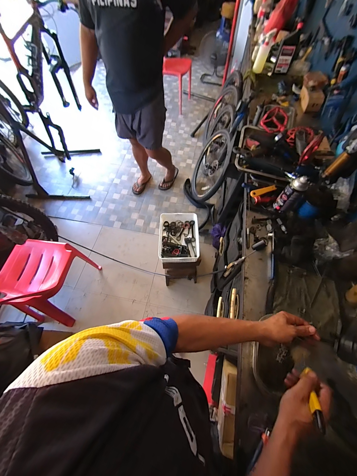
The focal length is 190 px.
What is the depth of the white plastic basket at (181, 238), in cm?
124.0
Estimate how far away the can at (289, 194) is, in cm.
74.6
